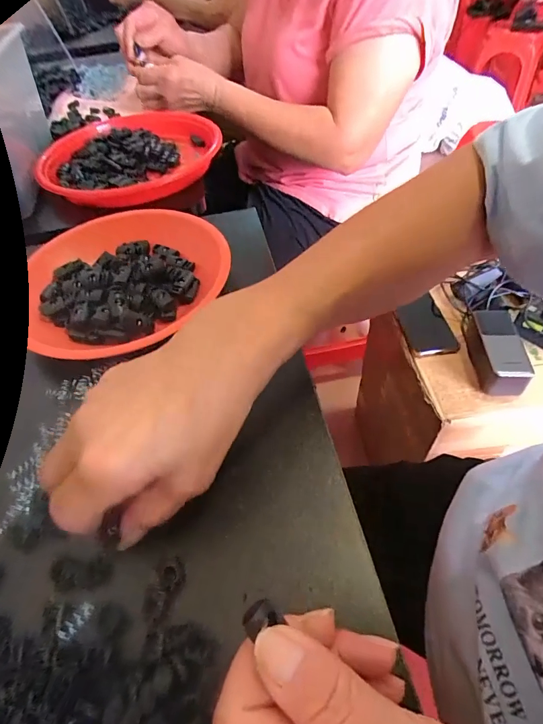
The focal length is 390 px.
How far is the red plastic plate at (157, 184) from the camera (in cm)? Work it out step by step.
Edge pixels: (34, 177), (222, 144)
True size: about 26.2 cm
Apparent size = sqrt((222 - 34)^2 + (177 - 144)^2) = 191 px
Depth = focal length * true size / apparent size = 390 * 26.2 / 191 = 53.5 cm
